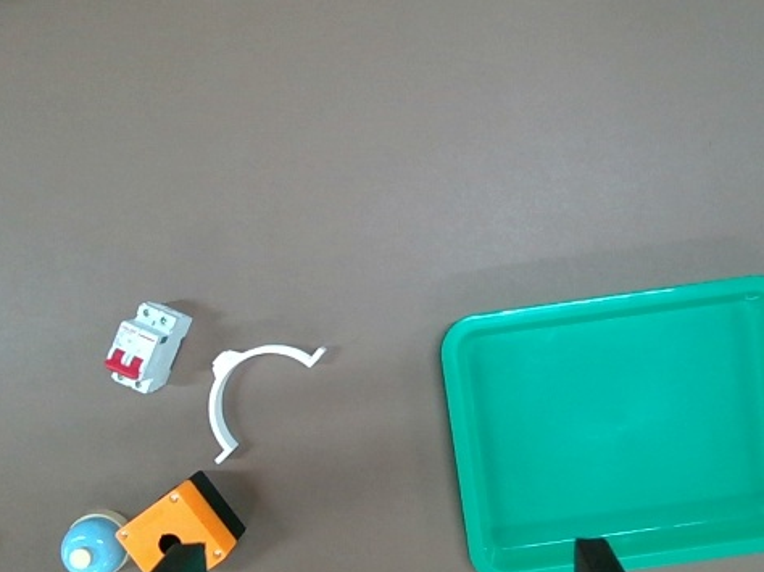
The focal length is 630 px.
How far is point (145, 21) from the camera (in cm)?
59.6
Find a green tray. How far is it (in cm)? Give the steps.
Pixel: (634, 419)
Edges: (612, 297), (649, 566)
Size in the image = √((649 - 612)² + (566 - 297)²) = 272 px
Physical size ≈ 26.7 cm
Distance = focal length × physical size / size in the image = 630 × 26.7 / 272 = 61.8 cm
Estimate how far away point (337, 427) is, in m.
0.623
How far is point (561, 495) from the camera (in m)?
0.623
